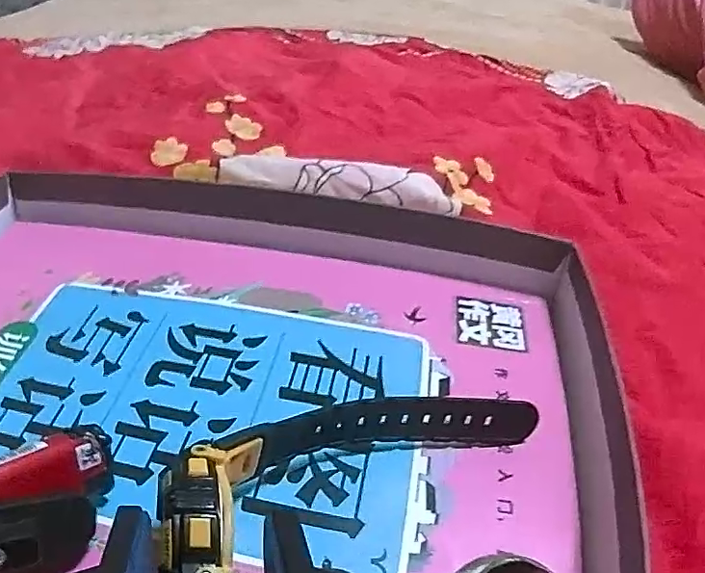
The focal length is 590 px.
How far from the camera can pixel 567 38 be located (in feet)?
2.917

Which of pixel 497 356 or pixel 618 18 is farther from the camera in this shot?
pixel 618 18

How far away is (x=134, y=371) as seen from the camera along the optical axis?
0.211 m

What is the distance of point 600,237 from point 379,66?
27.5 cm

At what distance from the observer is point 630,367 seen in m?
0.254

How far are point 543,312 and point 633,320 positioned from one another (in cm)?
5.8

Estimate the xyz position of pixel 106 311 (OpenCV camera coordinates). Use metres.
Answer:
(-0.105, 0.009, 0.240)

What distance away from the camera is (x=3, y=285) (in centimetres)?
24.9

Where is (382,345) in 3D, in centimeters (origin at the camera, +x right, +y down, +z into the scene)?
(1.2, 2.3, 24.0)

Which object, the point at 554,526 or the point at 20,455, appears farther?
the point at 554,526

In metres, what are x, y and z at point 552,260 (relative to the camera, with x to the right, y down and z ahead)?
(0.096, -0.014, 0.273)

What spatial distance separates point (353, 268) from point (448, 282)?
1.78 inches

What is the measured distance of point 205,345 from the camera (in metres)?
0.227

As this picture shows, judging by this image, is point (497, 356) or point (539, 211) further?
point (539, 211)

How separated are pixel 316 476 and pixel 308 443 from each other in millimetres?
13

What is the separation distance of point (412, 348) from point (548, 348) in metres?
0.061

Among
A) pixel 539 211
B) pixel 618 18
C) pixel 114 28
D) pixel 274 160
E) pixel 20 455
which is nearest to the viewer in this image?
pixel 20 455

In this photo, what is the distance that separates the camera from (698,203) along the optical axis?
40.1 cm

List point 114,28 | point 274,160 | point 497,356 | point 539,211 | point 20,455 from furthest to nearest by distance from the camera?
1. point 114,28
2. point 539,211
3. point 274,160
4. point 497,356
5. point 20,455

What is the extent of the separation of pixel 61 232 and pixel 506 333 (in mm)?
228

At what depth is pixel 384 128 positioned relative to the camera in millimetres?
426

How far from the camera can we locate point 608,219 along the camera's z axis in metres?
0.366

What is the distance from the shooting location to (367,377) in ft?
0.734
